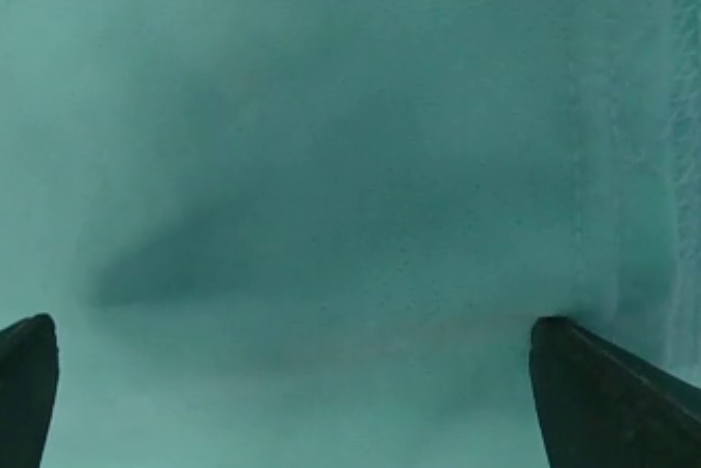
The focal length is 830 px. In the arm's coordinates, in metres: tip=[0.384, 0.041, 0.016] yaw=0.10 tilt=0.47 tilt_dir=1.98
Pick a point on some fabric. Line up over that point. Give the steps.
Fabric: pixel (299, 57)
Going straight down, the gripper lands at: (297, 323)
Offset right in the picture ≈ 0.001 m
Offset up in the picture ≈ 0.049 m
Picture right, in the arm's axes = (cos(yaw), sin(yaw)) = (cos(0.10), sin(0.10)) = (0.995, 0.100)
Picture up, in the arm's axes = (-sin(yaw), cos(yaw)) = (-0.100, 0.995)
Move = offset right × picture right + offset up × picture up = 0.001 × (0.995, 0.100) + 0.049 × (-0.100, 0.995) = (-0.004, 0.049) m
Target = tip + move = (0.384, 0.041) + (-0.004, 0.049) = (0.380, 0.090) m
Length of the move = √((-0.004)² + 0.049²) = 0.049 m
Already lined up (within 0.02 m)? 0.049 ≥ 0.02, so no
